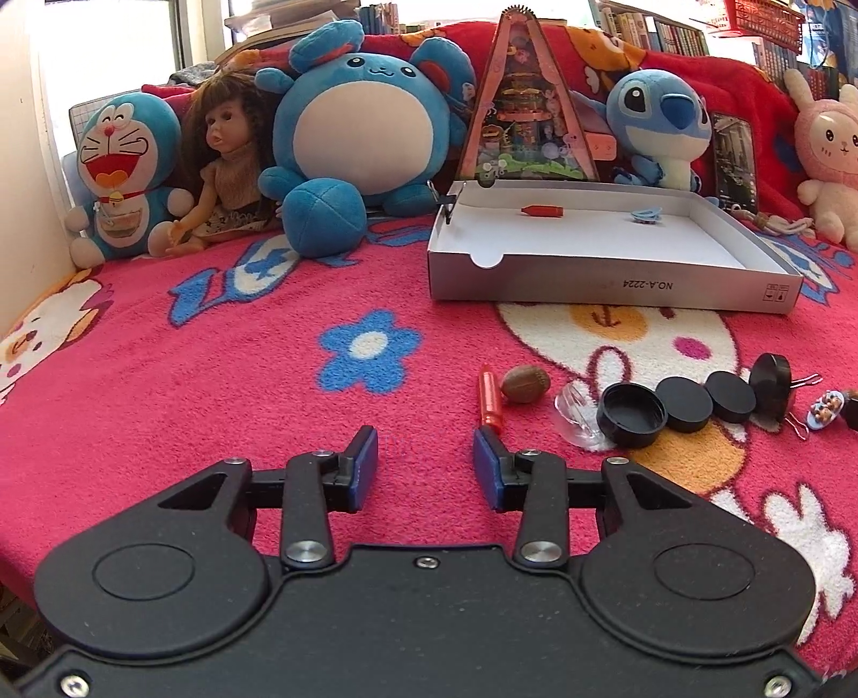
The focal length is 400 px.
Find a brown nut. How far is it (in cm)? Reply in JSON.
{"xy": [526, 384], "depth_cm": 18.4}
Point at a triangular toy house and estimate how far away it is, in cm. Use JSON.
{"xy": [529, 108], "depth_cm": 39.7}
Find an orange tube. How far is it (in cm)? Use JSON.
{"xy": [491, 403], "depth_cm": 18.0}
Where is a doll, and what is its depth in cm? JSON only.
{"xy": [228, 161], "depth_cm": 41.4}
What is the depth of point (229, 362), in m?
0.231
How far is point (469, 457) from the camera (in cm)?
16.6
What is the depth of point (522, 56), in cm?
35.1
